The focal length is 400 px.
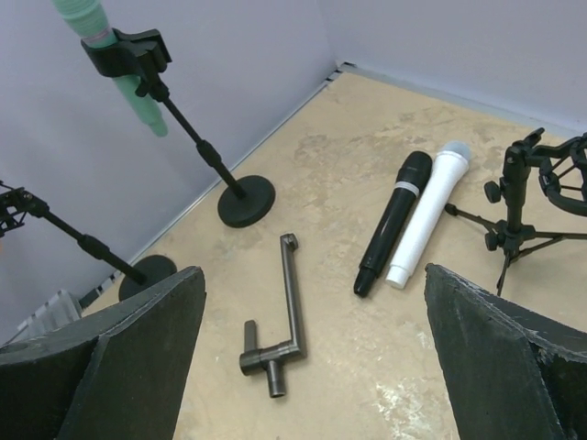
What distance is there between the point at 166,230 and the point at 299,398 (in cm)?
45.5

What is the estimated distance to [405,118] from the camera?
69.2 centimetres

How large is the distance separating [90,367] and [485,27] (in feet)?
2.14

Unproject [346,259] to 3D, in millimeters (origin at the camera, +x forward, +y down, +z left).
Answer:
(573, 58, -77)

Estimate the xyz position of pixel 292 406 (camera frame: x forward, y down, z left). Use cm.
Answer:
(48.0, 22.7, 0.1)

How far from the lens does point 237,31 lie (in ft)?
2.44

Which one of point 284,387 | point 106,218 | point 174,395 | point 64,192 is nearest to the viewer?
point 174,395

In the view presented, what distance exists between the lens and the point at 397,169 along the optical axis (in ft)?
2.08

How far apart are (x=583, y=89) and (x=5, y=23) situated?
30.69 inches

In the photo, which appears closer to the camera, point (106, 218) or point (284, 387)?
point (284, 387)

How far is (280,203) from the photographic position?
27.23 inches

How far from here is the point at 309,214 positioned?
2.134 ft

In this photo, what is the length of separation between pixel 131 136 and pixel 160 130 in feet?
0.47

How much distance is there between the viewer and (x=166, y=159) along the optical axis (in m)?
0.77

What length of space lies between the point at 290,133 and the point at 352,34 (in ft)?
0.78

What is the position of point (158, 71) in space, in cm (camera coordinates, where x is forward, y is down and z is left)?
(50.5, -18.4, 16.7)

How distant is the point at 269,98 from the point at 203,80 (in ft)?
0.50

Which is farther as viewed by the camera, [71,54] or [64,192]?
[64,192]

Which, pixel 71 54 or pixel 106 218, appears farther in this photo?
pixel 106 218

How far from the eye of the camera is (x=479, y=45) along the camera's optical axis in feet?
1.93

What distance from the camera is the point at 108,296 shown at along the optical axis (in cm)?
72.6

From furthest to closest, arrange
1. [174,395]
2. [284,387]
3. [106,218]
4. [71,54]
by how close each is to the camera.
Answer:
[106,218], [71,54], [284,387], [174,395]

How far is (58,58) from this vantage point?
60.4cm
